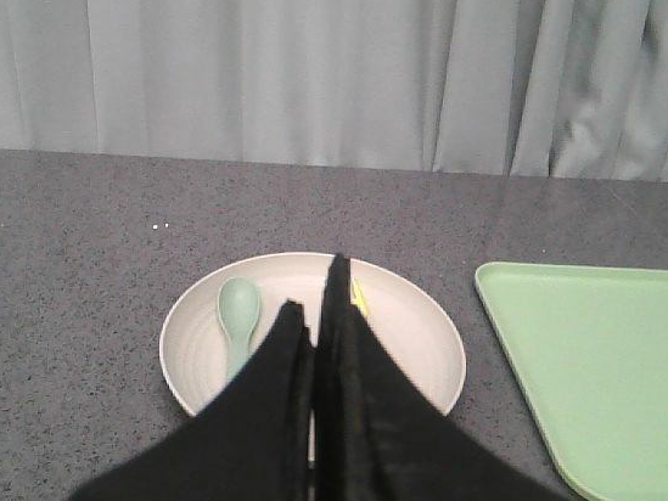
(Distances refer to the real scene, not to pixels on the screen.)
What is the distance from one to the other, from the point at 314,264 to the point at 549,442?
240mm

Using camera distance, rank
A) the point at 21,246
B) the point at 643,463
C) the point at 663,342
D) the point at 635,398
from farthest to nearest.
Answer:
the point at 21,246, the point at 663,342, the point at 635,398, the point at 643,463

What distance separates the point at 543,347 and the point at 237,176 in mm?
418

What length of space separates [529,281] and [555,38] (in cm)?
33.6

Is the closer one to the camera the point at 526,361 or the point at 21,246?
the point at 526,361

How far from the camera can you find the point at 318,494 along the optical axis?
93 mm

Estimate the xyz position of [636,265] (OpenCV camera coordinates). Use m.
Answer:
(0.322, 0.015, 0.646)

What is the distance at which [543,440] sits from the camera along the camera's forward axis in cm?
42.4

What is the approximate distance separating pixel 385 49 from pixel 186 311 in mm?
433

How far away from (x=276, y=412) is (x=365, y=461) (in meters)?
0.012

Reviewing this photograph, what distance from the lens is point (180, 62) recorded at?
716 millimetres

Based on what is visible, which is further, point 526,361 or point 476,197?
point 476,197

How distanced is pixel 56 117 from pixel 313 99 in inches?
12.74

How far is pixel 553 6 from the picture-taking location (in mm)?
714

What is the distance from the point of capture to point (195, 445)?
6.6 centimetres

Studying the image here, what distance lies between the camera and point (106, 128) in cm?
75.2

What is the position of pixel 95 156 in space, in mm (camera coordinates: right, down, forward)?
(-307, -121, 761)

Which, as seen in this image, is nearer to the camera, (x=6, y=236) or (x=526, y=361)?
(x=526, y=361)

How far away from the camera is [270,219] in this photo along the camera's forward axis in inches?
26.10

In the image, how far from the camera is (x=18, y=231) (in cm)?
59.6

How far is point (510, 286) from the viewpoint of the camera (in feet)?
1.924

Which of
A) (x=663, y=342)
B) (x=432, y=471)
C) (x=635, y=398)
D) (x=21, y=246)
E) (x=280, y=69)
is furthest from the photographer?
(x=280, y=69)

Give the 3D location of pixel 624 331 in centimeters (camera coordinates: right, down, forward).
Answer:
(25.5, 7.0, 53.8)
